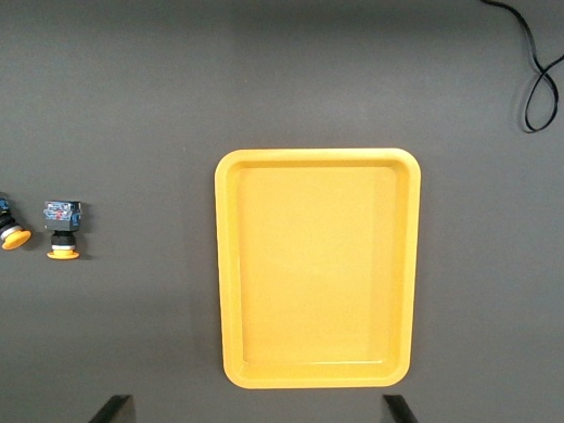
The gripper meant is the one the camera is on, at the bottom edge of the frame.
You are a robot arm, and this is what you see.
Does the end effector need a leftward or rightward shift to align with the tray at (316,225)?
1: right
2: left
1
Looking through the gripper camera, what's the vertical distance between the gripper's aim line and the tray?
1: 62mm up
2: 62mm down
1
From the tips of the fingers, how far forward along the approach axis is the tray?
1: 233mm
2: 425mm
2
